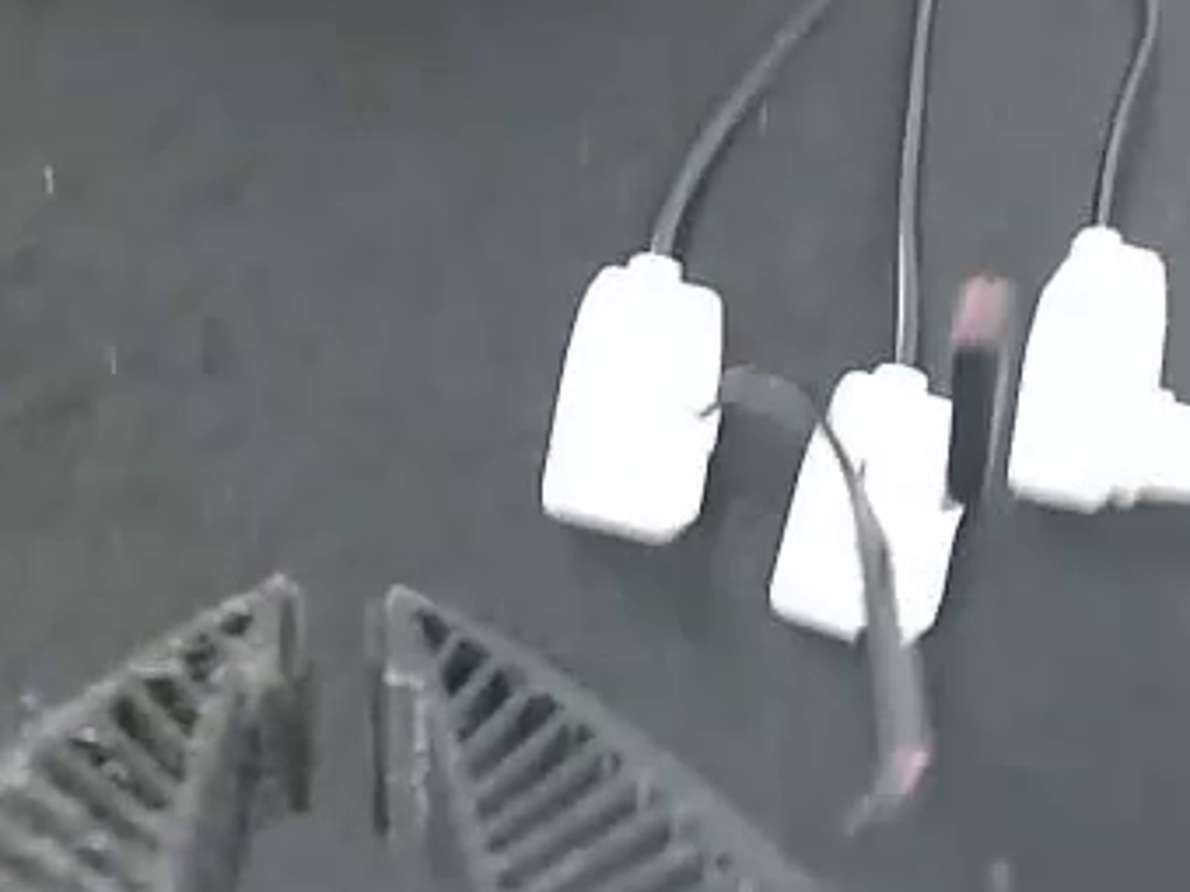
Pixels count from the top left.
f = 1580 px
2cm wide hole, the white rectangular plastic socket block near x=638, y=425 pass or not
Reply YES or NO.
NO
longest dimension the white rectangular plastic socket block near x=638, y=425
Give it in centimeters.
Around 6.0cm
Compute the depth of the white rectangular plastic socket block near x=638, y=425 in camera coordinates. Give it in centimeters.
Around 31.9cm
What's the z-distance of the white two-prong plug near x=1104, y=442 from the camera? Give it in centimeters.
Around 32.7cm
